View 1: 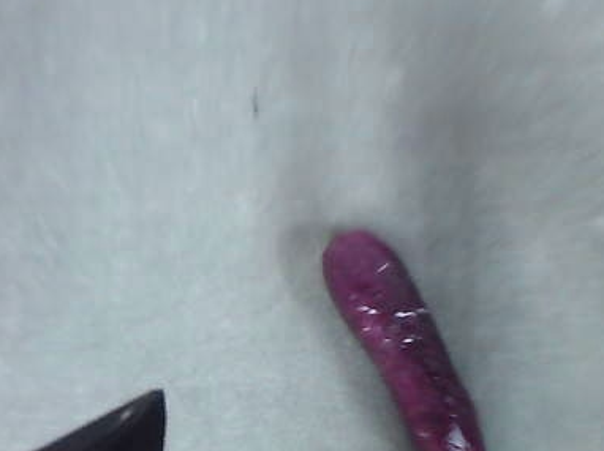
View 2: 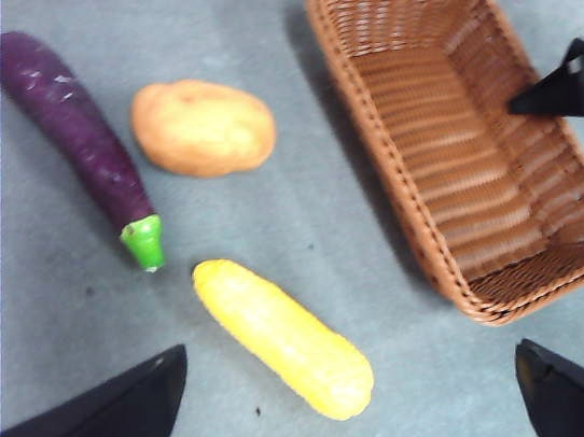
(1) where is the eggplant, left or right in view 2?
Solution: Left
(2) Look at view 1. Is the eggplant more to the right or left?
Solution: Right
